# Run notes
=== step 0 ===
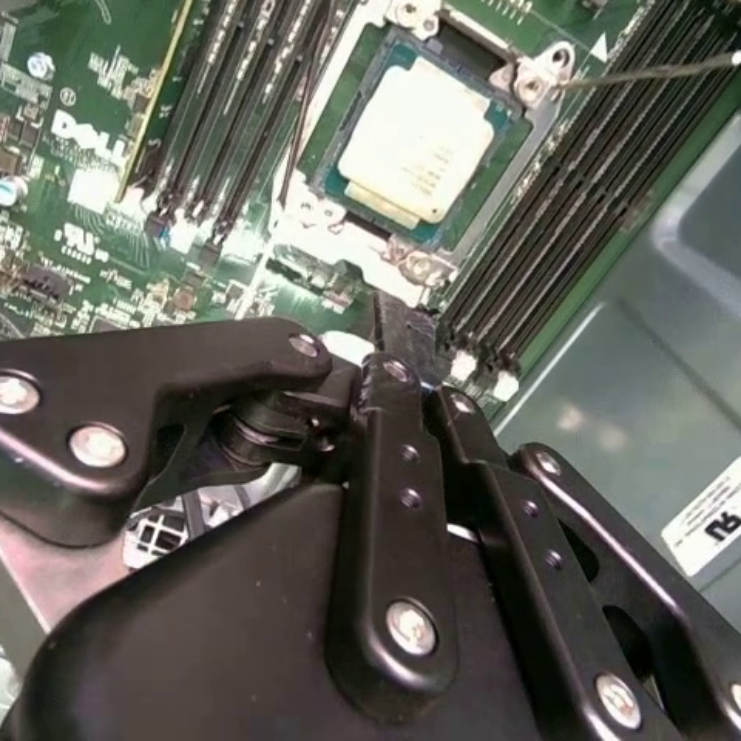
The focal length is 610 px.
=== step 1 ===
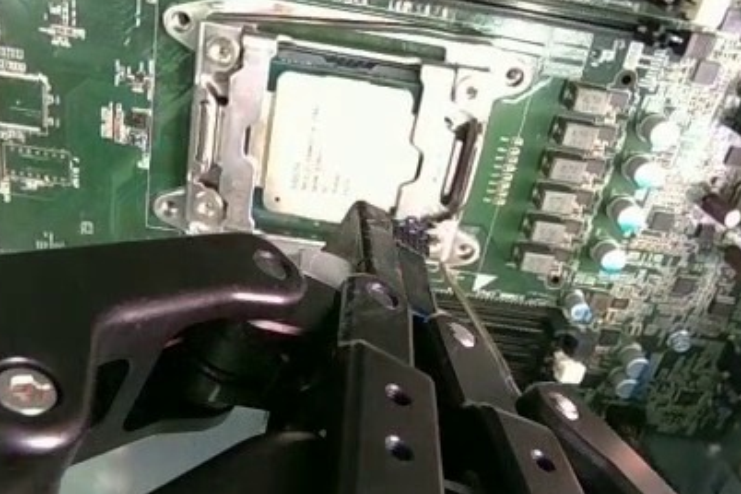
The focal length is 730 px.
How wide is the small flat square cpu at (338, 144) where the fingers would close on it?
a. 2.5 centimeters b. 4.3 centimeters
b
